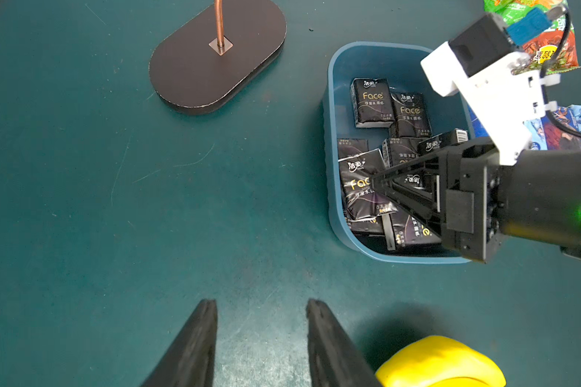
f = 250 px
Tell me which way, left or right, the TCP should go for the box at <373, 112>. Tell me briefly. Right, as far as I can tell.
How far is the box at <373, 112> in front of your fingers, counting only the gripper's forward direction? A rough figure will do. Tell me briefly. The box at <373, 112> is 0.26 m ahead.
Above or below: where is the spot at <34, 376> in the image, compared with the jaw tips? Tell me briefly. In the image, the spot at <34, 376> is below the jaw tips.
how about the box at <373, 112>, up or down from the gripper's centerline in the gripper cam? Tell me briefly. Shift up, then it points at the box at <373, 112>.
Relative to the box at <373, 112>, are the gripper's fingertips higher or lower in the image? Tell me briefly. In the image, the gripper's fingertips appear lower than the box at <373, 112>.
